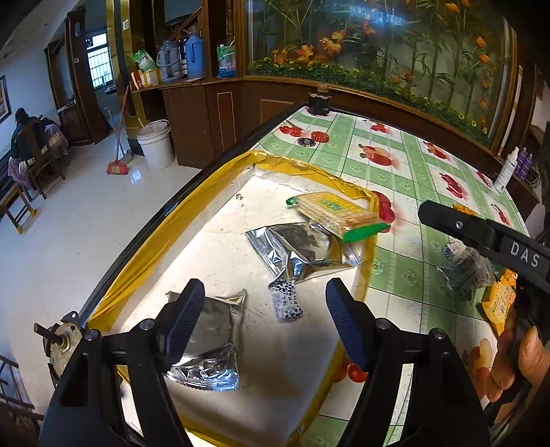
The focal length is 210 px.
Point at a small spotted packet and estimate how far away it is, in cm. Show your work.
Pixel: (285, 301)
Endpoints: (273, 303), (297, 296)
Size in the image = sqrt((297 - 273)^2 + (303 - 296)^2) = 25 px
Real size: about 2.2 cm
Depth = focal length * real size / size in the image = 210 * 2.2 / 25 = 18.5 cm
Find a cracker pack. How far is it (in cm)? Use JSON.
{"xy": [339, 213], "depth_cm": 19.4}
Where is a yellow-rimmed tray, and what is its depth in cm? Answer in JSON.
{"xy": [165, 224], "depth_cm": 19.1}
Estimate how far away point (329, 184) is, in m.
0.264
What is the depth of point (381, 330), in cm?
6.7
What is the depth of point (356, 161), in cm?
35.7
